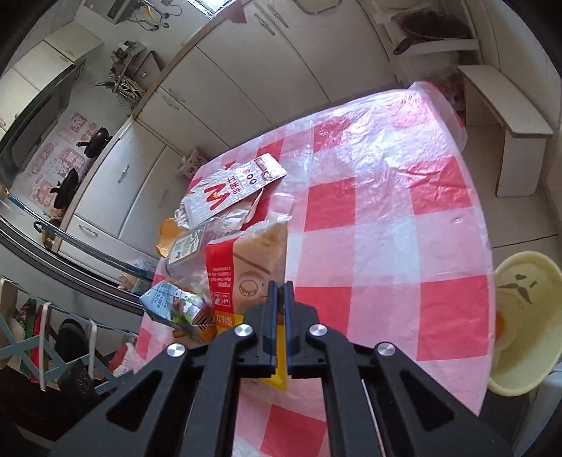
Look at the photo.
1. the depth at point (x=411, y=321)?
~0.115 metres.
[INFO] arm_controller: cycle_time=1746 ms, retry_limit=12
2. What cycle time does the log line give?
The log line gives a cycle time of 1746 ms.
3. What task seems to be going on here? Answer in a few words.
Picking up packages from a table.
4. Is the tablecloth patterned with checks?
Yes, the tablecloth has a checked pattern.
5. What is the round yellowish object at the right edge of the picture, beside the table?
It is a plastic tub or basin.
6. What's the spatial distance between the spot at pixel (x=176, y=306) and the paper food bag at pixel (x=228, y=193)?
~0.147 metres.
